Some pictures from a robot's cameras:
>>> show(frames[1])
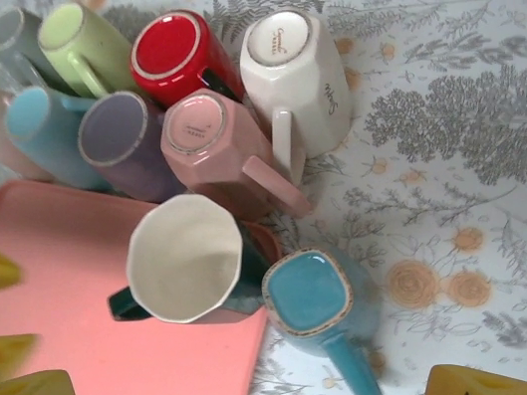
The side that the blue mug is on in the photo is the left.
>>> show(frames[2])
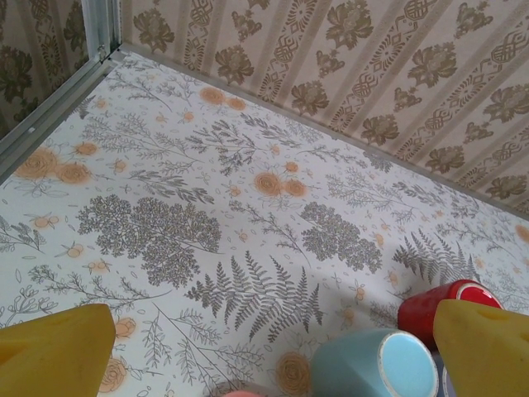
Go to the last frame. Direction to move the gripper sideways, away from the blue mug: left.
